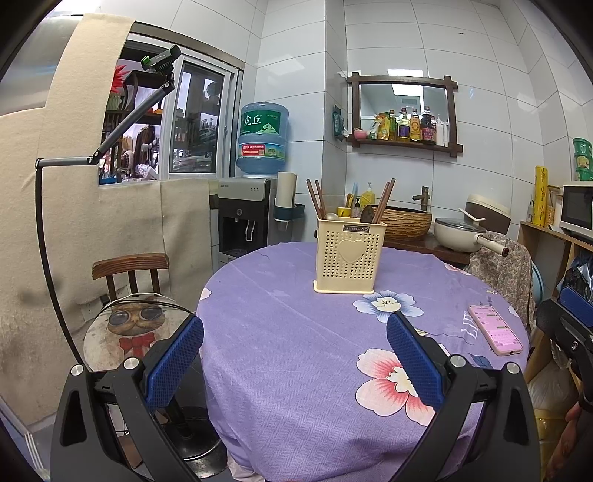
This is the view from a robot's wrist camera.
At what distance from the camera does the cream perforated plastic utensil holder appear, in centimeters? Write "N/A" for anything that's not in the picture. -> 44.9
